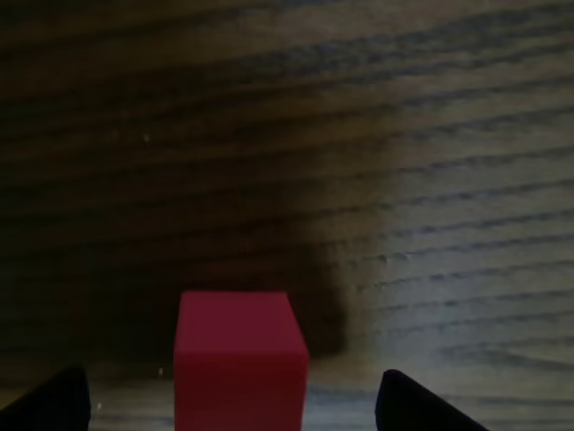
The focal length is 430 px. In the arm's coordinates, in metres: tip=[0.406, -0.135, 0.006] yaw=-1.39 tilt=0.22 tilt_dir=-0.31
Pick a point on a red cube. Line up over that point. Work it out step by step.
Red cube: pixel (239, 375)
Where the gripper would land: (228, 395)
Offset right in the picture ≈ 0.002 m
Offset up in the picture ≈ 0.016 m
Picture right, in the arm's axes = (cos(yaw), sin(yaw)) = (cos(-1.39), sin(-1.39)) = (0.180, -0.984)
Picture up, in the arm's axes = (-sin(yaw), cos(yaw)) = (0.984, 0.180)
Move = offset right · picture right + offset up · picture up = 0.002 · (0.180, -0.984) + 0.016 · (0.984, 0.180) = (0.016, 0.001) m
New position = tip + move = (0.406, -0.135) + (0.016, 0.001) = (0.422, -0.134) m
Distance to move = √(0.016² + 0.001²) = 0.016 m
Lined up already (within 0.02 m)? 0.016 < 0.02, so yes
